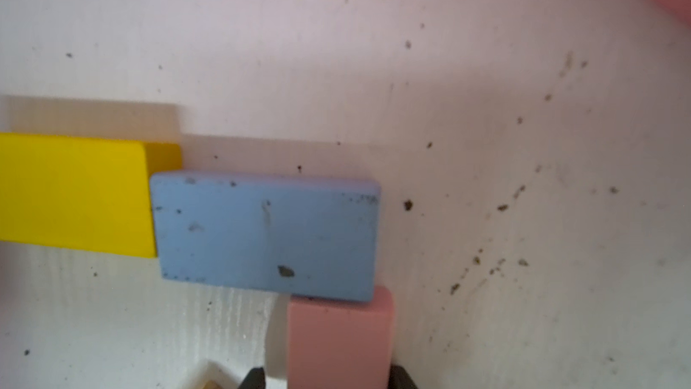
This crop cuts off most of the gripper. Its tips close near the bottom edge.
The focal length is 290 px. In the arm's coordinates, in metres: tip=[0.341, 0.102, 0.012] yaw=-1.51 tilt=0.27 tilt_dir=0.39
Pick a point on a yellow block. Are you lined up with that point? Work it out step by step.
Yellow block: pixel (55, 192)
Spot straight below the gripper: (323, 388)
Error right in the image ≈ -0.075 m
Error up in the image ≈ 0.061 m
Image right, in the arm's axes = (cos(yaw), sin(yaw)) = (cos(-1.51), sin(-1.51)) = (0.061, -0.998)
Image up, in the arm's axes = (-sin(yaw), cos(yaw)) = (0.998, 0.061)
Move = error right × image right + error up × image up = -0.075 × (0.061, -0.998) + 0.061 × (0.998, 0.061) = (0.056, 0.079) m
Goal = tip + move = (0.341, 0.102) + (0.056, 0.079) = (0.397, 0.181) m
Length of the move = √(0.056² + 0.079²) = 0.097 m
Lined up (within 0.02 m)? 0.097 ≥ 0.02, so no
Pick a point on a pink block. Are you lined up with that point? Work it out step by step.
Pink block: pixel (337, 372)
Spot straight below the gripper: (323, 388)
Error right in the image ≈ 0.005 m
Error up in the image ≈ 0.015 m
Image right, in the arm's axes = (cos(yaw), sin(yaw)) = (cos(-1.51), sin(-1.51)) = (0.061, -0.998)
Image up, in the arm's axes = (-sin(yaw), cos(yaw)) = (0.998, 0.061)
Move = error right × image right + error up × image up = 0.005 × (0.061, -0.998) + 0.015 × (0.998, 0.061) = (0.015, -0.004) m
Goal = tip + move = (0.341, 0.102) + (0.015, -0.004) = (0.356, 0.098) m
Length of the move = √(0.015² + (-0.004)²) = 0.016 m
Lined up (within 0.02 m)? 0.016 < 0.02, so yes
